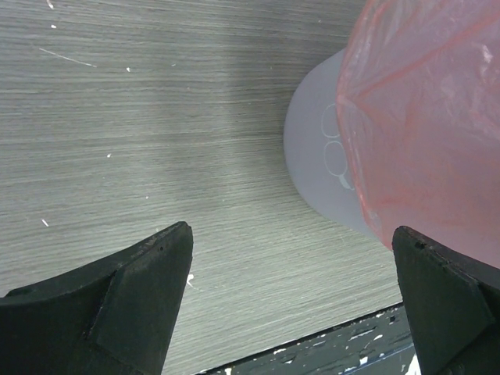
Q: Estimate the distance between the fingertips and the trash bag at (483, 82).
A: 9.9 cm.
